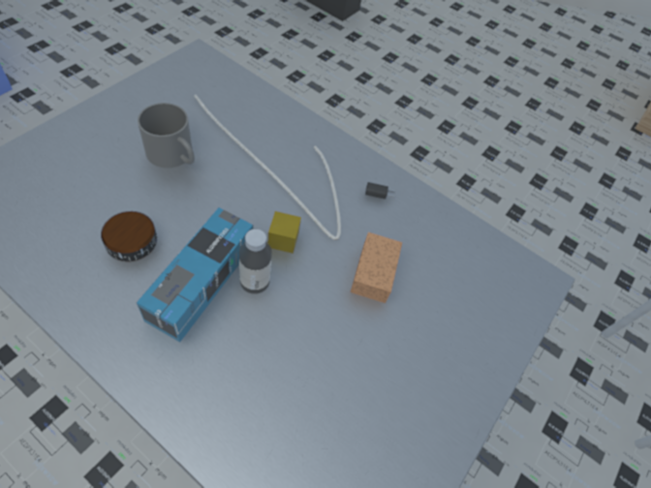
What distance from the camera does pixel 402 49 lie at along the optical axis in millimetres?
2628

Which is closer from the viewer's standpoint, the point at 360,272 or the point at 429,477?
the point at 429,477

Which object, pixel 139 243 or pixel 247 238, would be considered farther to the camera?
pixel 139 243

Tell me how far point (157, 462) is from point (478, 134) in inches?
75.17

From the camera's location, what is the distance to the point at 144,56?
2.328 metres

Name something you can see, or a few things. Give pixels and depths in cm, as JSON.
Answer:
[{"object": "bottle", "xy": [255, 262], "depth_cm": 72.4}, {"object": "box", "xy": [195, 275], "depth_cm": 73.0}, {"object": "mug", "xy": [169, 145], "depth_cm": 87.7}, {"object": "block", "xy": [284, 231], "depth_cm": 81.9}]

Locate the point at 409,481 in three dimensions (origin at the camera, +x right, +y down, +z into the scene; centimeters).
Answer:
(11.4, 32.7, 67.3)

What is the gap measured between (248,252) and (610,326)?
156.4cm

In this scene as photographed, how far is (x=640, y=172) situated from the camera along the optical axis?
2324mm

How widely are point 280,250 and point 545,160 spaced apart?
1.853 metres

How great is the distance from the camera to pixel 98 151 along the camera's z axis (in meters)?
0.923

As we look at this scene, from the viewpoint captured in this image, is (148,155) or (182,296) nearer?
(182,296)

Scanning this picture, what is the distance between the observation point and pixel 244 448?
2.191ft

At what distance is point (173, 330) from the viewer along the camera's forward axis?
70.6cm

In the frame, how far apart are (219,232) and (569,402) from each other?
1.413 meters

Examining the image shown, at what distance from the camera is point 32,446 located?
1.351m

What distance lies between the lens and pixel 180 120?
0.928 meters

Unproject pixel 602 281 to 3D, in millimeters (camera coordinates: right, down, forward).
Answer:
(1084, 146, 1938)
